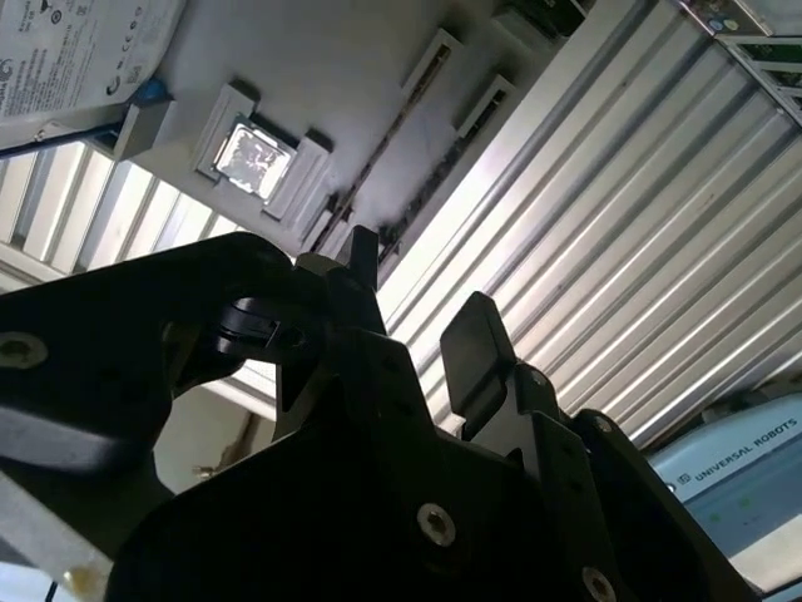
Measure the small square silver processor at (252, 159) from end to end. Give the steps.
Actual size ≈ 3.5 cm
Opposite edges: (225, 143), (281, 177)
Size in pixels = √((281 − 225)² + (177 − 143)²) = 66 px
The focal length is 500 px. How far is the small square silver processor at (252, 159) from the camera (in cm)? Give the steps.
Depth = focal length × actual size / size in pixels = 500 × 3.5 / 66 = 26.5 cm
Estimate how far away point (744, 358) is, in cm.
35.8
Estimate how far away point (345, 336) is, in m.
0.094
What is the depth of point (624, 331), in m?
0.349
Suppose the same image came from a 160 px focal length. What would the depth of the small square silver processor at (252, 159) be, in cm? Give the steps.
Depth = focal length × actual size / size in pixels = 160 × 3.5 / 66 = 8.5 cm
